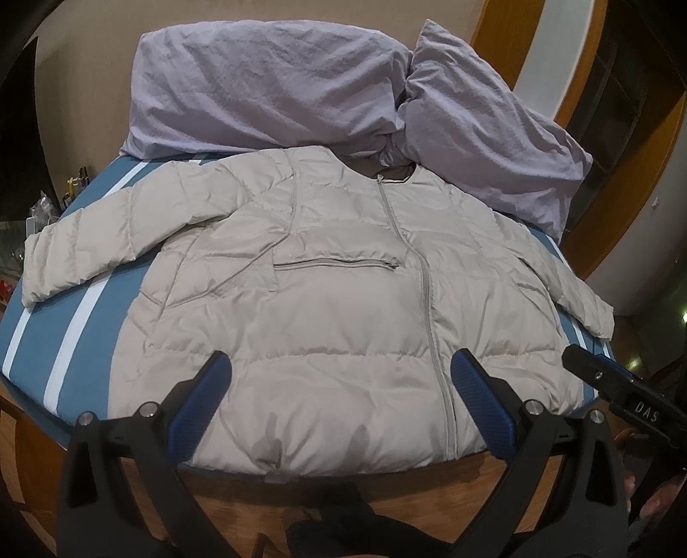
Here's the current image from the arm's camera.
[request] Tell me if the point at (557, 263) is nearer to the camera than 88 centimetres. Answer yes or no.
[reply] Yes
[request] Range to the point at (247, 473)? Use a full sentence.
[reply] In this image, the depth of the point at (247, 473) is roughly 13.4 centimetres.
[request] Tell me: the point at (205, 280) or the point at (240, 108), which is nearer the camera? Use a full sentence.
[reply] Of the point at (205, 280) and the point at (240, 108), nearest the camera position is the point at (205, 280).
